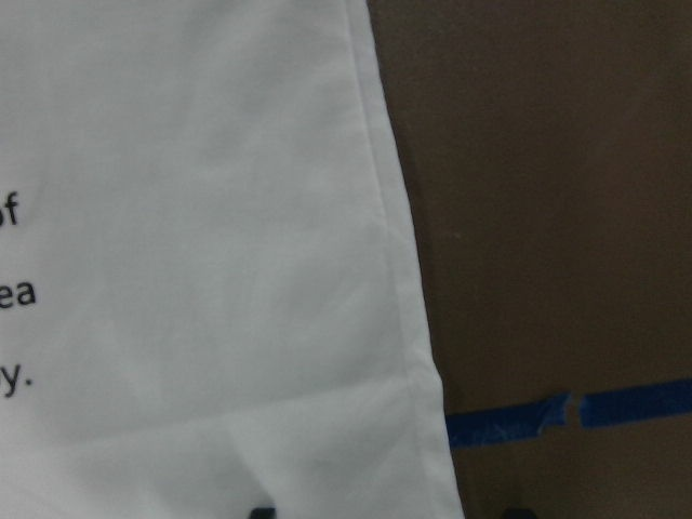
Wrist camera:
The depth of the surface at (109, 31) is 13.3 centimetres.
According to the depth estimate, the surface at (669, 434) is 14.3 centimetres from the camera.
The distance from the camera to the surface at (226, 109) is 13.4 centimetres.
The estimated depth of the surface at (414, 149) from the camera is 13.8 centimetres.
